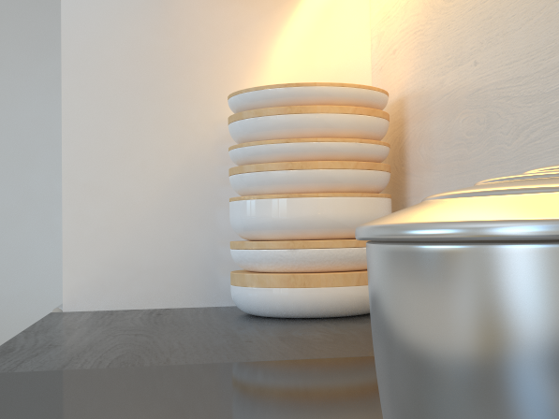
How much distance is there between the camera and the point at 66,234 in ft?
4.85

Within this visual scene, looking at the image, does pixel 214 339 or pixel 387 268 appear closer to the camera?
pixel 387 268

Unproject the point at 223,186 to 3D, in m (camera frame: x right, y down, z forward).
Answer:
(-0.10, -0.04, 1.52)

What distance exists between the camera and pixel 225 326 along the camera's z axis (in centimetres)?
118

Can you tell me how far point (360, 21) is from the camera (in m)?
1.56

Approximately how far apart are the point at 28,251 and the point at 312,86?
274cm

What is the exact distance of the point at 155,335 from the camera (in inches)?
43.3

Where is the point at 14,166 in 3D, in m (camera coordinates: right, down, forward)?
(-1.17, -0.19, 3.70)

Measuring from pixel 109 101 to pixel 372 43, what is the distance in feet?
1.64

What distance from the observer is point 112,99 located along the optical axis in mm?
1495

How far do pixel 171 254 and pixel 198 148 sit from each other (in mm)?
200

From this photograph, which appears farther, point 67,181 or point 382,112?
point 67,181

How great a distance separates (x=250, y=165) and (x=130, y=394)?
643 millimetres

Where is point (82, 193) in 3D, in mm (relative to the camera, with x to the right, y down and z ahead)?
(-349, -29, 1484)

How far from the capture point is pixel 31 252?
146 inches

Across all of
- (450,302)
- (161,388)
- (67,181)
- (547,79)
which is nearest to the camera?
(450,302)

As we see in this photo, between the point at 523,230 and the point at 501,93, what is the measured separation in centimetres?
70

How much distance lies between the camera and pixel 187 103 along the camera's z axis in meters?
1.51

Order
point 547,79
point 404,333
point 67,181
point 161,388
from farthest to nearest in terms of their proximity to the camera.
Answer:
point 67,181 → point 547,79 → point 161,388 → point 404,333

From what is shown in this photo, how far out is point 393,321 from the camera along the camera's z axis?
1.18 feet

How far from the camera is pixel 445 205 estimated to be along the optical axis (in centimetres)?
35

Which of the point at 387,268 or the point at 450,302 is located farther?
the point at 387,268

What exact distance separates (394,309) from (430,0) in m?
0.94
